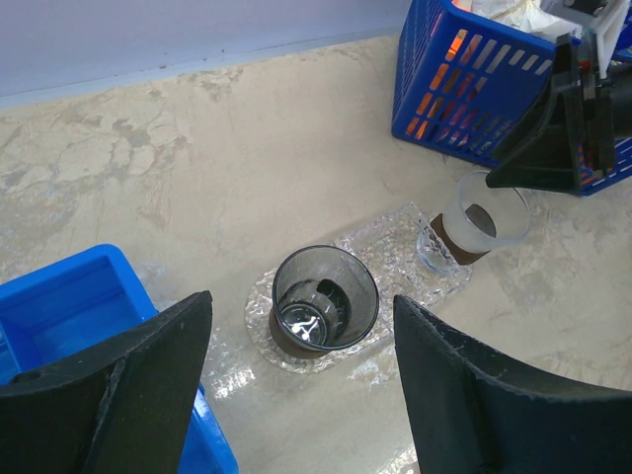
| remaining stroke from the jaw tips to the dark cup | 11.3 cm |
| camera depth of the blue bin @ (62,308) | 31.6 cm |
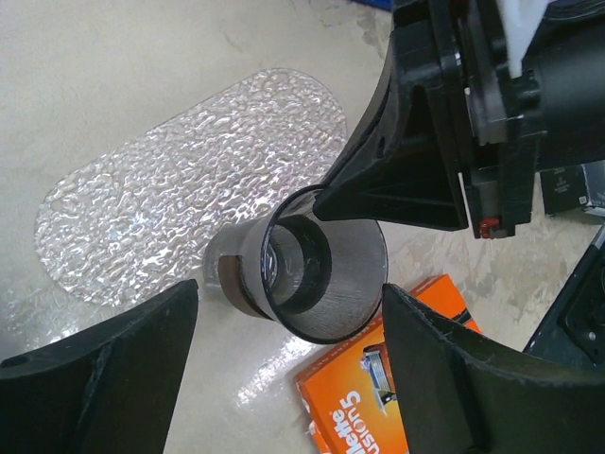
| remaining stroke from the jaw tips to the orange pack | 2.2 cm |
